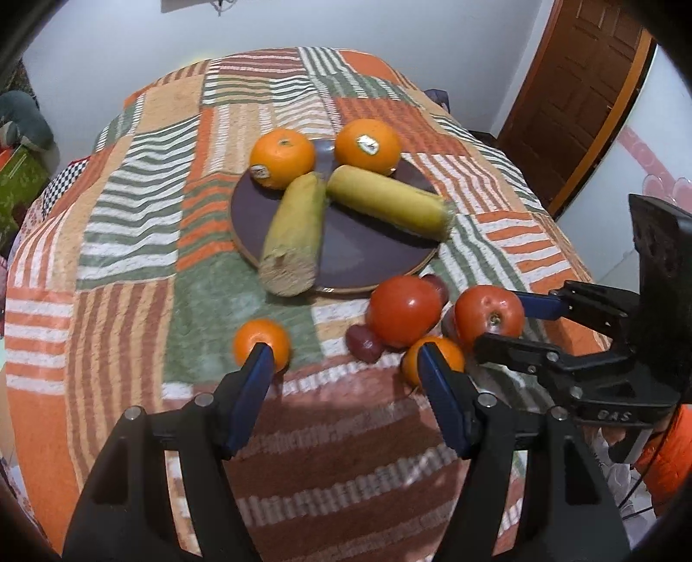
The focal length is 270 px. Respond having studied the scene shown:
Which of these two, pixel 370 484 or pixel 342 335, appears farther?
pixel 342 335

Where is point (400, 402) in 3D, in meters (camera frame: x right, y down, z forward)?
(0.033, 0.076, 0.149)

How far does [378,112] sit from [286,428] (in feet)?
1.421

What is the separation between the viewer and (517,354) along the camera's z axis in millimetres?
121

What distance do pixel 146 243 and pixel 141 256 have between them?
0.016m

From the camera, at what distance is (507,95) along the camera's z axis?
1437 mm

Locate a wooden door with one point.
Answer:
[584, 86]

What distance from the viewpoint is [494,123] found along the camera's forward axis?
1.708 m

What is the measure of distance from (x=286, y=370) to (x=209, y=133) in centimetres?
33.8

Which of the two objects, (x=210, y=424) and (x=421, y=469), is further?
(x=421, y=469)

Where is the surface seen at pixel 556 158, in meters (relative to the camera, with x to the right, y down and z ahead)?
(1.481, -0.852, 1.300)

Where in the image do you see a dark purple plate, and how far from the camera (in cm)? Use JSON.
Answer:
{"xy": [346, 259], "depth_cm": 20.6}

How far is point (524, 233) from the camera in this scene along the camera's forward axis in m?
0.262

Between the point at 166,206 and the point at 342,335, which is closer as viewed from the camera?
the point at 342,335

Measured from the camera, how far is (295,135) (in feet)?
0.721

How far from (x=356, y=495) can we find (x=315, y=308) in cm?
12.5

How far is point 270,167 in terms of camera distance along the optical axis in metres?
0.209

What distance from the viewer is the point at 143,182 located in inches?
9.52

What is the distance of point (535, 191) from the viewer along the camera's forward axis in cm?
157.2
